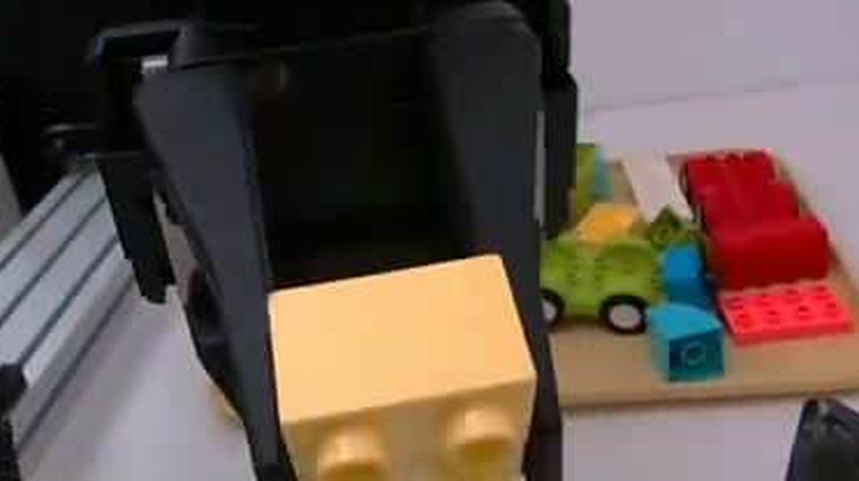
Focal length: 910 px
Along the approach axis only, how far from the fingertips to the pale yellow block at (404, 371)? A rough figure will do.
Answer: approx. 16mm
